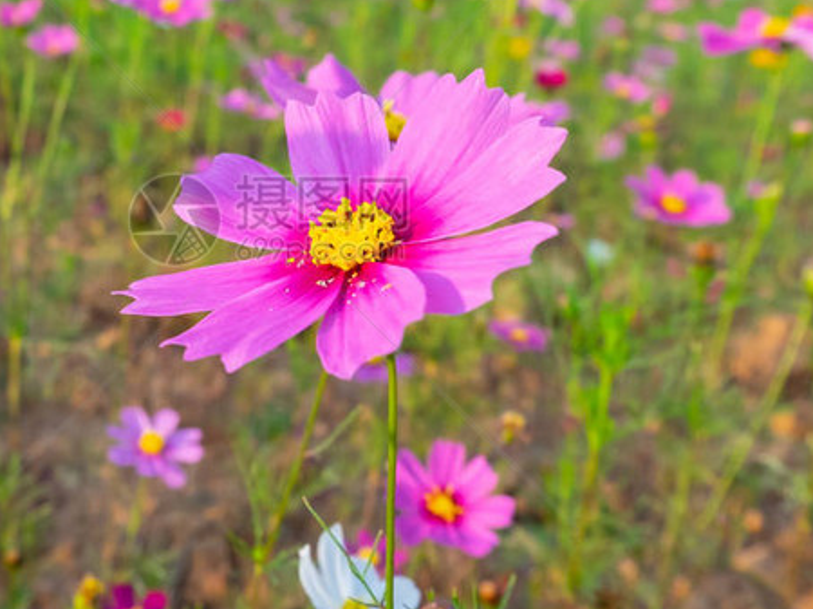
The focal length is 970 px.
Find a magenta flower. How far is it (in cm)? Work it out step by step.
Location: (362, 223)
Endpoints: (127, 313), (564, 132)
Size in pixels = sqrt((564 - 127)^2 + (313 - 132)^2) = 473 px
Real size ≈ 8.9 cm
Distance from the camera = focal length * real size / size in pixels = 970 * 8.9 / 473 = 18.3 cm
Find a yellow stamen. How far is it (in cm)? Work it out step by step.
Location: (351, 235)
Endpoints: (311, 244), (392, 226)
Size in pixels = sqrt((392 - 311)^2 + (244 - 226)^2) = 83 px
Real size ≈ 1.6 cm
Distance from the camera = focal length * real size / size in pixels = 970 * 1.6 / 83 = 18.7 cm
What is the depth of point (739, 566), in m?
0.431
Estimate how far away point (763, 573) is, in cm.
43.0
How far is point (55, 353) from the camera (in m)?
0.477
